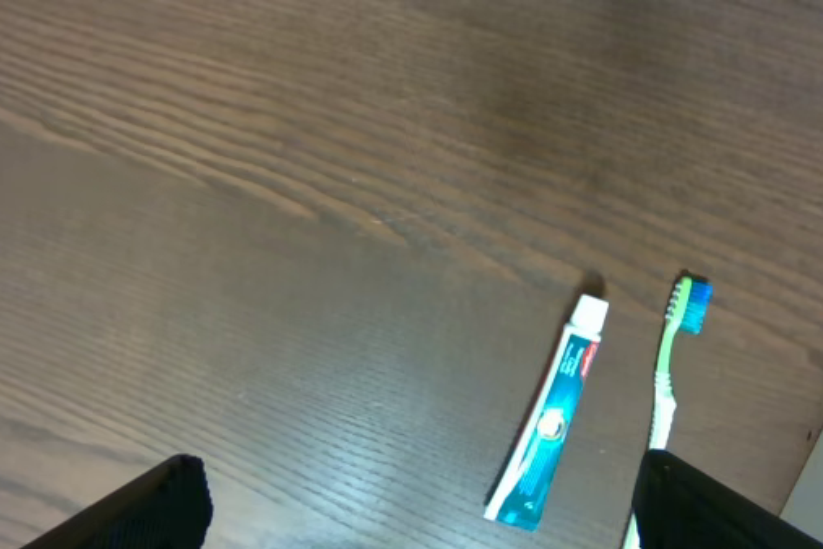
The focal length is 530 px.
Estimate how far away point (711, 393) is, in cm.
30.6
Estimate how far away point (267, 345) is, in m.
0.34
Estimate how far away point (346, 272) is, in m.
0.33
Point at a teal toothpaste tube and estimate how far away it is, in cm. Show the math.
Location: (521, 489)
Edges: (509, 524), (599, 299)
Span in the image = sqrt((599 - 509)^2 + (524 - 299)^2) = 242 px
Actual span ≈ 14.3 cm
Depth = focal length * actual span / span in the image = 530 * 14.3 / 242 = 31.3 cm
